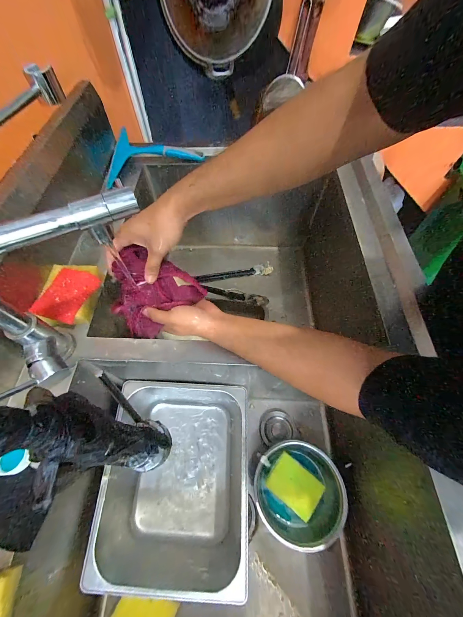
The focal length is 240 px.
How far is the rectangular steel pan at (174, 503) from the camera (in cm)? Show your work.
Edges: (163, 382), (163, 599)
True size: about 45.6 cm
Size in the image = 599 - 382 = 217 px
Depth = focal length * true size / size in the image = 240 * 45.6 / 217 = 50.4 cm
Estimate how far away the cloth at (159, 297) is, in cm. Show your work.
Edges: (122, 248), (171, 309)
True size: about 12.6 cm
Size in the image = sqrt((171 - 122)^2 + (309 - 248)^2) = 78 px
Depth = focal length * true size / size in the image = 240 * 12.6 / 78 = 38.8 cm
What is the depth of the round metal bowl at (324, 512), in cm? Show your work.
Edges: (300, 441), (300, 552)
True size: about 23.9 cm
Size in the image = 552 - 441 = 111 px
Depth = focal length * true size / size in the image = 240 * 23.9 / 111 = 51.7 cm
